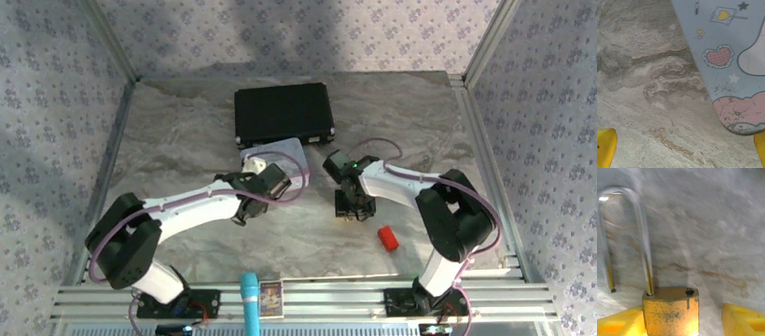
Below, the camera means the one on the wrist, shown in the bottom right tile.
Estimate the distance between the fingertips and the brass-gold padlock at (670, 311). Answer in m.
0.019 m.
